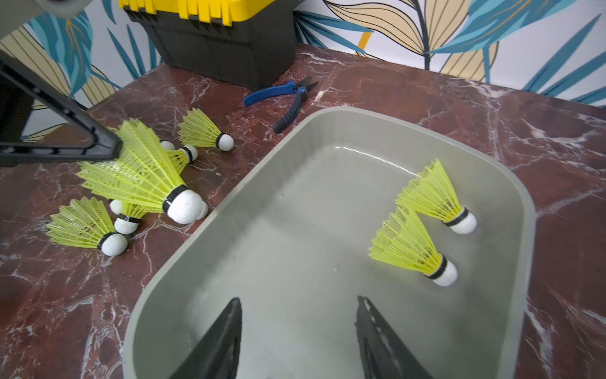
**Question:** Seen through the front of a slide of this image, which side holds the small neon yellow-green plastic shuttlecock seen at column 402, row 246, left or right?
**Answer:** Right.

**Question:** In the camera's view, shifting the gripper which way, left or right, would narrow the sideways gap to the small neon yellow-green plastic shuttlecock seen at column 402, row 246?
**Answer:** Right.

